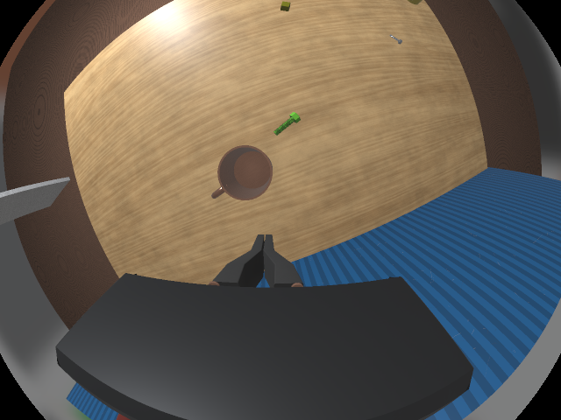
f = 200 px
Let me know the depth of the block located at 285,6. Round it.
0.27 m
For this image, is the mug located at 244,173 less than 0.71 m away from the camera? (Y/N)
Y
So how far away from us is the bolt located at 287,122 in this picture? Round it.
0.35 m
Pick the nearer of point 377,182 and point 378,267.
point 378,267
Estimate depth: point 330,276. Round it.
0.33 m
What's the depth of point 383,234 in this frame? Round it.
0.38 m
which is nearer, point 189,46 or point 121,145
point 189,46
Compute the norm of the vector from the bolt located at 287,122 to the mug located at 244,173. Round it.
0.13 m
